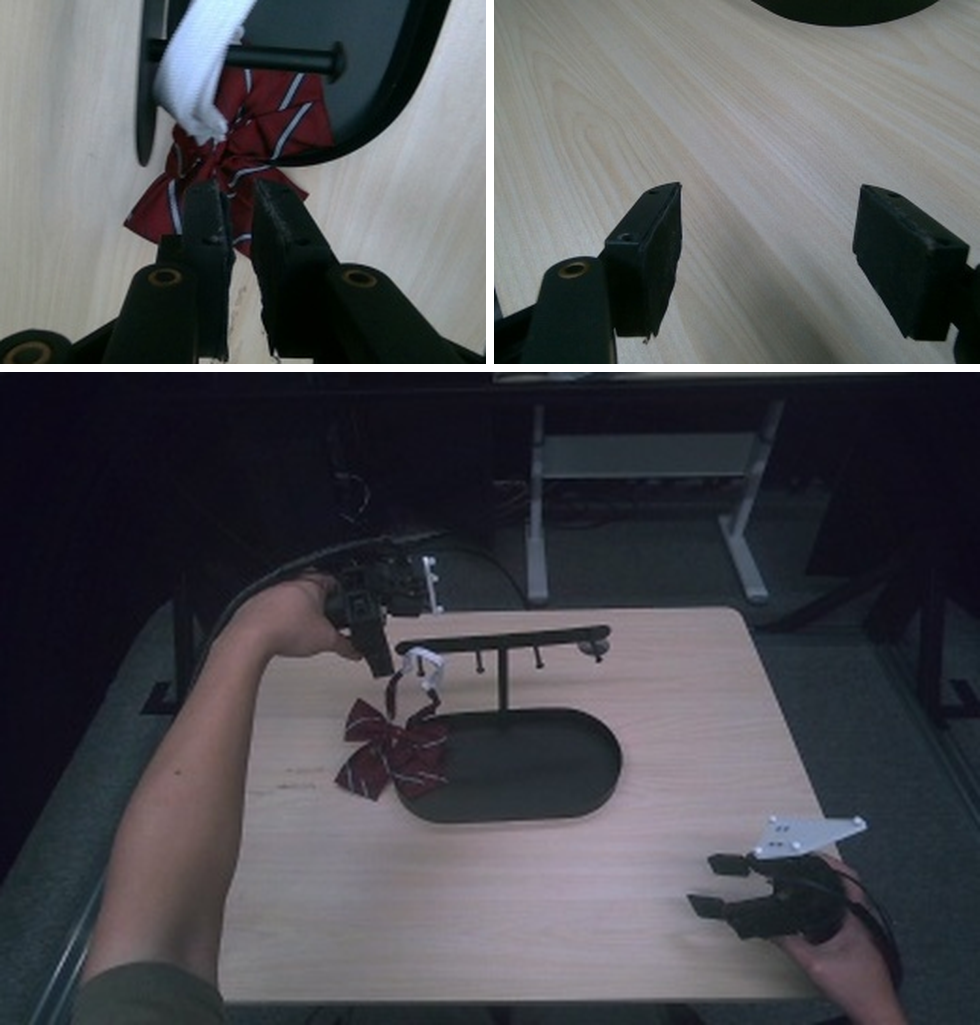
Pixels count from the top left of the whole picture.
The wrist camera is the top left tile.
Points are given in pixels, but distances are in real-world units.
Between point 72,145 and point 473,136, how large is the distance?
274 mm

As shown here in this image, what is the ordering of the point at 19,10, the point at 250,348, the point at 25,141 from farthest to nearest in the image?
1. the point at 250,348
2. the point at 25,141
3. the point at 19,10

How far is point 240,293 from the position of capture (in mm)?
317

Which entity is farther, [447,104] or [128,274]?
[128,274]

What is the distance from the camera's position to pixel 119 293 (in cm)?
31.9

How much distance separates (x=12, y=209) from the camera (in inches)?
11.77

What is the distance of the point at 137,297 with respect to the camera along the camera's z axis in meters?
0.063

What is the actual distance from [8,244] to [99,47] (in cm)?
17.4

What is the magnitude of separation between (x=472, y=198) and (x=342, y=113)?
0.108 m

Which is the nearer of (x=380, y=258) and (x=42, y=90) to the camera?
(x=42, y=90)

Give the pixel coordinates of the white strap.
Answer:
(207, 57)

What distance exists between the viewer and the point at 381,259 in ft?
1.010

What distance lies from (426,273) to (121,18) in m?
0.280

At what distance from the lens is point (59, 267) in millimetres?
313

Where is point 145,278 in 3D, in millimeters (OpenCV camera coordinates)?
(-17, 17, 69)

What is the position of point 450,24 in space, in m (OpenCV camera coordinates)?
(0.126, -0.096, 0.264)

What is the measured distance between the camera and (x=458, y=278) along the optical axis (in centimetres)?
31.2

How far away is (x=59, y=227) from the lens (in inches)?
11.94
